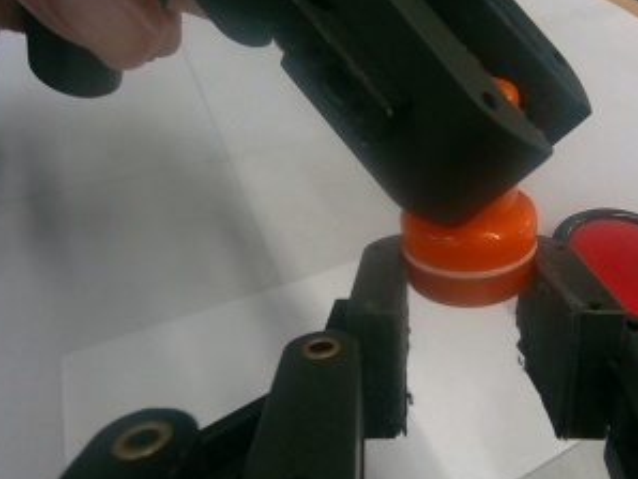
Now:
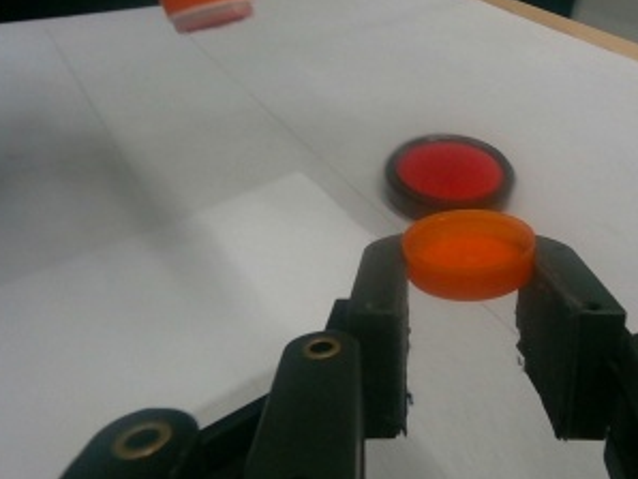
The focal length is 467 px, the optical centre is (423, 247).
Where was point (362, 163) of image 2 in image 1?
hidden
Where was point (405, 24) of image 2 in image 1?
[548, 33]
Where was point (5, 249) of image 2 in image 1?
[104, 289]
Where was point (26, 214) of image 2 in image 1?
[128, 241]
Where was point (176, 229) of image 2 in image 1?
[299, 294]
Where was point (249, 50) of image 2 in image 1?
hidden
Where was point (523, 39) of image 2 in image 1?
out of view
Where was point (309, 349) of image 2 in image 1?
on the gripper
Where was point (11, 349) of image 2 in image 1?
hidden
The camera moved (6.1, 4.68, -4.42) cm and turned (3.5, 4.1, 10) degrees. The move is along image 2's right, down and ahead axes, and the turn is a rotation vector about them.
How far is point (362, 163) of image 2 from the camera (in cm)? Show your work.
In image 1: hidden, so can't triangulate
Depth ≈ 26.7 cm
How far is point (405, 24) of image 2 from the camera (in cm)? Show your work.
In image 1: (548, 33)
Lens distortion: small
Corrected for the turn = (548, 33) rotated by (-3.5, -4.1, -10) degrees = (475, 54)
Shift in x = 475 - 405 = 70 px
Pixels from centre = 475 - 423 = 52 px
Depth = (focal length × move right - pixels from centre × move ahead) / shift = (467 × 6.1 - 52 × (-4.42)) / 70 = (2848.7 - (-229.84)) / 70 = 3078.54 / 70 = 44.0 cm
